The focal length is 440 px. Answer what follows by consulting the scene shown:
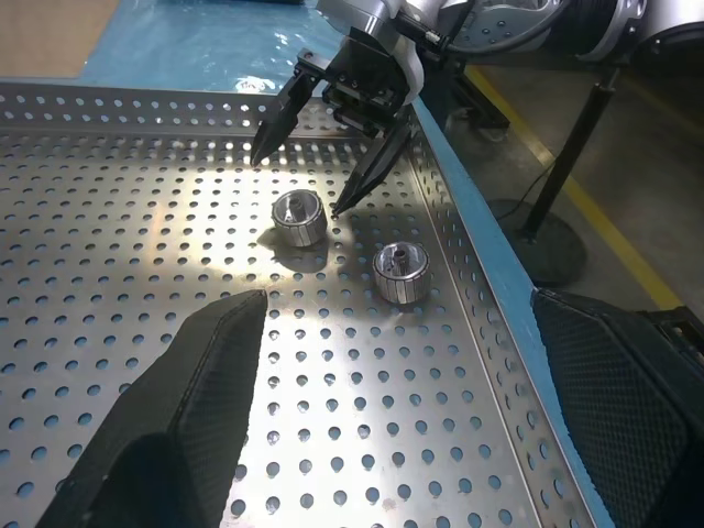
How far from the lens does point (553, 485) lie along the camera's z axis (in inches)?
7.27

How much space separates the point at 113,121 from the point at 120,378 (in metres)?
0.247

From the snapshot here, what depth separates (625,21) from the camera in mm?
313

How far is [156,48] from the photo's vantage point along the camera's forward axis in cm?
47.1

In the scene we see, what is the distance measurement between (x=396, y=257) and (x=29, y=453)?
0.690 ft

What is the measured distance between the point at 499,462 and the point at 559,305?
0.148 metres

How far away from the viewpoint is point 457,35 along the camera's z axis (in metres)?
0.309

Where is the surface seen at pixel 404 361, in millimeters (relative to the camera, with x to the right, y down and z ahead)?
(29, 53, 240)

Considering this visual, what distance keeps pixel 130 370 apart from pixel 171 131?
227 mm

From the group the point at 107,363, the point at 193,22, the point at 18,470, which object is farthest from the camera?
the point at 193,22

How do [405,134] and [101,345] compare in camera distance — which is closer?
[101,345]

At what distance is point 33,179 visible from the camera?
0.317m

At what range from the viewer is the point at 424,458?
20.7 centimetres

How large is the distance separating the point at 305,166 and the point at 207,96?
0.106 m

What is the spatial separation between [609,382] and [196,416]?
68 mm

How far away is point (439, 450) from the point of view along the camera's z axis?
0.683ft

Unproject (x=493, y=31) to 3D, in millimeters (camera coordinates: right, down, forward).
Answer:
(101, -167, 303)

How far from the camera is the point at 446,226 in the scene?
301mm

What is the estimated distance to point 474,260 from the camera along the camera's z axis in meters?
0.260

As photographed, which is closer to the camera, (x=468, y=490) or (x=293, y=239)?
(x=468, y=490)

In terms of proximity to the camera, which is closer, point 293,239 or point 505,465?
point 505,465

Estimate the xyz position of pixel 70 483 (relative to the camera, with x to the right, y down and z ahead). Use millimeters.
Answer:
(-36, 28, 56)

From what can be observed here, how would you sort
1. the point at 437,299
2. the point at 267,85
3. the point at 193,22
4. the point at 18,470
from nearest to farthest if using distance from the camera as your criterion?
the point at 18,470
the point at 437,299
the point at 267,85
the point at 193,22
